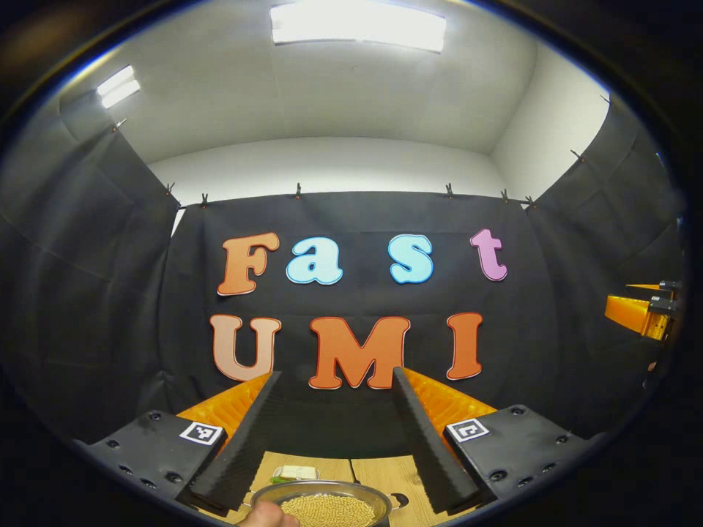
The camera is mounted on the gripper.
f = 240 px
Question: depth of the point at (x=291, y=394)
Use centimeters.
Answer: 68.8 centimeters

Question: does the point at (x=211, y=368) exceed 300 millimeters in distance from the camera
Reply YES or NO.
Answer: YES

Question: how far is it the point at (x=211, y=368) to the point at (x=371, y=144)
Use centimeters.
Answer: 310.2 centimeters

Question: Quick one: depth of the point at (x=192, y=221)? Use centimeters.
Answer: 111.3 centimeters

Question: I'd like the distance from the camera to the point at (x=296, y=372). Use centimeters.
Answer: 72.7 centimeters

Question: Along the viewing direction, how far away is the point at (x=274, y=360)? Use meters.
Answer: 0.750 meters

